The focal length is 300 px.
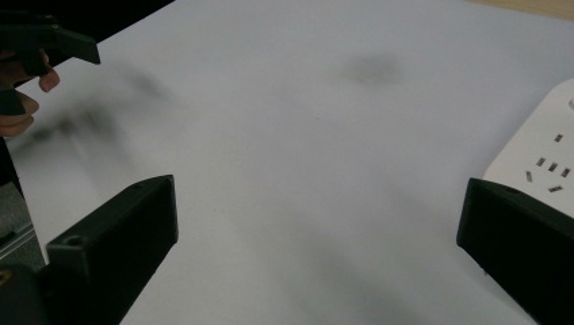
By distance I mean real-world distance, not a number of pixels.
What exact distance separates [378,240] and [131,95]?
344 mm

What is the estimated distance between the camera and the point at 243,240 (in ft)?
0.737

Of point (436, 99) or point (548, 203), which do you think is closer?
point (548, 203)

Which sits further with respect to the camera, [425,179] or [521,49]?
[521,49]

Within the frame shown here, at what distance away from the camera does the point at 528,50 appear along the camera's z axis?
0.902ft

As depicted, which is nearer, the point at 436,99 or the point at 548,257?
the point at 548,257

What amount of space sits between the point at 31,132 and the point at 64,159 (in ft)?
0.305

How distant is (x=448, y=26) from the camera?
320mm

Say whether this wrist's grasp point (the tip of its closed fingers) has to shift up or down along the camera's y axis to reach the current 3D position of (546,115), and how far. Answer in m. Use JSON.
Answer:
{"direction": "up", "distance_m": 0.038}

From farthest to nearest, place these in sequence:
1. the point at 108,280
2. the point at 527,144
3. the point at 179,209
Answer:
the point at 179,209 > the point at 527,144 > the point at 108,280

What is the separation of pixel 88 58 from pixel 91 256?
31.1 centimetres

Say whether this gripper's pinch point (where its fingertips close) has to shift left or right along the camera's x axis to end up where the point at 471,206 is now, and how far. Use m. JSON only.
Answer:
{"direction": "right", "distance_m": 0.044}

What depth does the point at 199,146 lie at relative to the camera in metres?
0.294

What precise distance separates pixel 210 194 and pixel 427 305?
0.591 ft

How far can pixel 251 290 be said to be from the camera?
20.1cm

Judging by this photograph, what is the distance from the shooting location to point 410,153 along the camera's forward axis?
9.31 inches

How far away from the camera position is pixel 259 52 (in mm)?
372

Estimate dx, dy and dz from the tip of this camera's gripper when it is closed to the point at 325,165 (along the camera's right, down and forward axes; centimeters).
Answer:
(2.4, -0.3, 13.5)

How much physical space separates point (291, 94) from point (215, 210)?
0.475ft

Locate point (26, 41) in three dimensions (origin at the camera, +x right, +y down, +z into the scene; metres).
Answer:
(-0.245, -0.114, 0.276)

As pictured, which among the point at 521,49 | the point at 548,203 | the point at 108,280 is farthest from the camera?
the point at 521,49

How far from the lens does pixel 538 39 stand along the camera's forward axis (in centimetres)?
28.0

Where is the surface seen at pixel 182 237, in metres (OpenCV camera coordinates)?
(-0.084, 0.061, 0.237)

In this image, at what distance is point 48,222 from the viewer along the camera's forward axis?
0.277m

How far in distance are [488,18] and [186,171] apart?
354 millimetres

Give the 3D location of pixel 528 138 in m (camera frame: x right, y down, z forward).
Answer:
(0.157, -0.015, 0.189)

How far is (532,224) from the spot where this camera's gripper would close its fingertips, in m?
0.066
